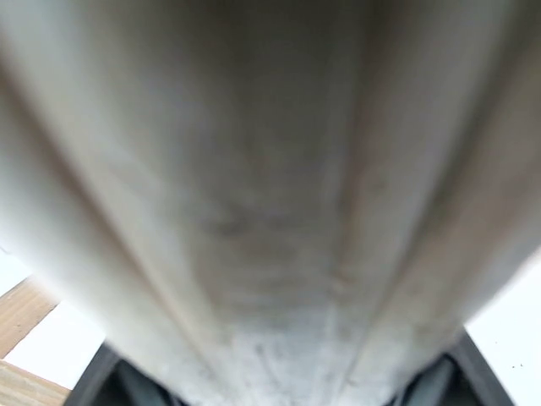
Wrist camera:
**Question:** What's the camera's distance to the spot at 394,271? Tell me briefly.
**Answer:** 0.048m or so.

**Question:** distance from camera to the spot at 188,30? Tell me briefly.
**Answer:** Close to 0.040m.

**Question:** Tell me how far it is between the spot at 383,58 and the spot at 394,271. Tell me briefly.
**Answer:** About 0.036m.

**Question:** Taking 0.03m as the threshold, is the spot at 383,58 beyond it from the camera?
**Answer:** yes

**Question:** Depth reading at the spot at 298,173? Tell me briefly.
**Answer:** It's 0.044m away.

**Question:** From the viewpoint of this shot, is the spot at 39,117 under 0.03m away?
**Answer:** no

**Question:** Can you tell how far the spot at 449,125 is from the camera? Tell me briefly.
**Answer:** Looks like 0.044m.

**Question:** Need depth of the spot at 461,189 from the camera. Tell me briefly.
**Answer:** 0.047m or so.

